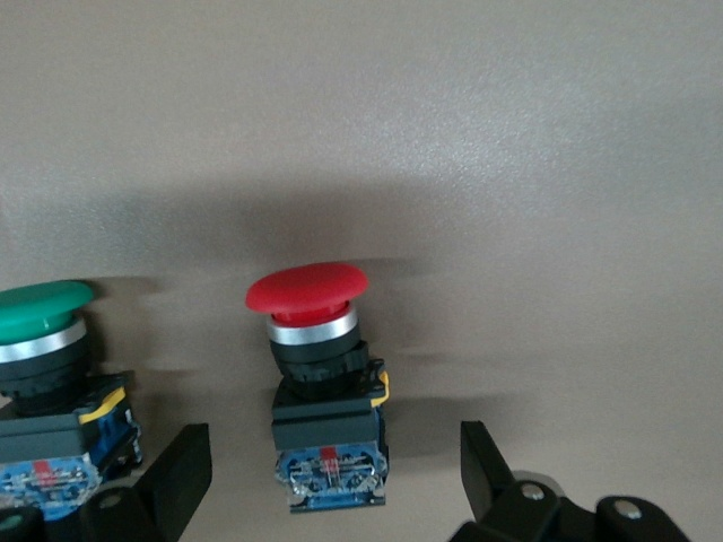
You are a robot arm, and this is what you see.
Q: If every pixel's x is replaced by image width minus x, does the green-capped button at column 36, row 311 then sit to the right or left of the red button at column 307, row 294?
A: right
Q: If the red button at column 307, row 294 were pushed sideways until it fit snugly against the green-capped button at column 36, row 311, which way would it travel in the photo, left or right?
A: left
